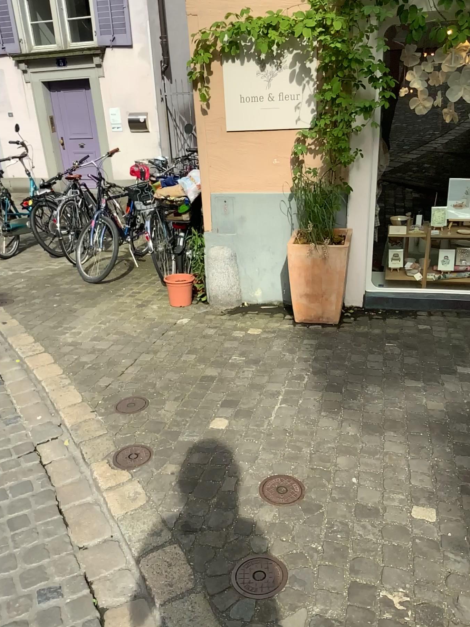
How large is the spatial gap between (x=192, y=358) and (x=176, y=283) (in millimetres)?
1164

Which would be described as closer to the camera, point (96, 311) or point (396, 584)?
point (396, 584)

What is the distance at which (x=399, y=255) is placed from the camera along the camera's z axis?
4552mm

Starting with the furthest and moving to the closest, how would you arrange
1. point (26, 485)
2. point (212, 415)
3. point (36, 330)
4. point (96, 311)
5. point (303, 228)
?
point (96, 311)
point (36, 330)
point (303, 228)
point (212, 415)
point (26, 485)

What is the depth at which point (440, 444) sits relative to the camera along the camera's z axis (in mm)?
2542

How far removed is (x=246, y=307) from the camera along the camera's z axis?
4.50 meters

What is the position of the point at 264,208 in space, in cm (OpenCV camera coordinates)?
(23, -80, 419)

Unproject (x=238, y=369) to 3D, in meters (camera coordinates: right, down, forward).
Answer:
(0.02, 0.34, 3.37)

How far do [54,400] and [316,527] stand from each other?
1.77 meters

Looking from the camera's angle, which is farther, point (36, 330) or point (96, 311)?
point (96, 311)

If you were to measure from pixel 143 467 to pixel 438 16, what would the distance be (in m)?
3.13

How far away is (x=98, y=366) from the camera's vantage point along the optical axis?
3.49m

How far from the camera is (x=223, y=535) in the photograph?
6.65ft

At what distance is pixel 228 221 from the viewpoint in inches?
169

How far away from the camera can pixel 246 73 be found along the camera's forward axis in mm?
3798

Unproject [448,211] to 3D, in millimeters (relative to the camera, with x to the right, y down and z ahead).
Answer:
(1655, -794, 4269)

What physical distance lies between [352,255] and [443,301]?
802 mm

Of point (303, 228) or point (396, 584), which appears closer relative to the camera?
point (396, 584)

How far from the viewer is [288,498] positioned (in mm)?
2185

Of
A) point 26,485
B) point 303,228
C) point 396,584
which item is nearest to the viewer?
point 396,584

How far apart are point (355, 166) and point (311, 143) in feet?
1.16

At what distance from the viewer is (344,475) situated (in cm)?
233

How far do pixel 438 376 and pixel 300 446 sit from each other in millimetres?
1097
